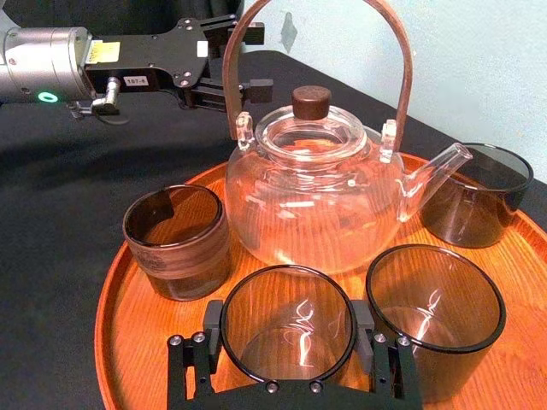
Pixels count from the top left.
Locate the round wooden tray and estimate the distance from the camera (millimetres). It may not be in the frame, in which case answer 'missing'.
(129,342), 223mm
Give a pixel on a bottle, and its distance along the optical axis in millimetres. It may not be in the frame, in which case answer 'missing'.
missing
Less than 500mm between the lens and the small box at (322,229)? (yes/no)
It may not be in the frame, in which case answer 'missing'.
missing
